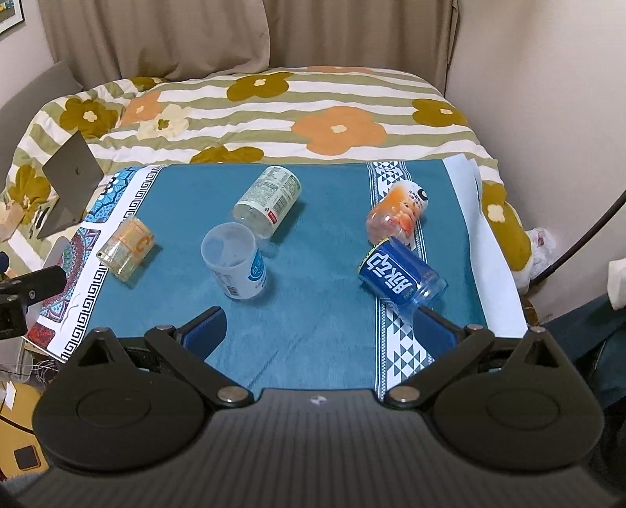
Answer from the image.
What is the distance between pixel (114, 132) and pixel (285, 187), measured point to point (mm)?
around 1080 mm
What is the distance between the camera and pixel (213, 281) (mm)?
around 354 mm
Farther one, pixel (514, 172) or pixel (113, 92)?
pixel (113, 92)
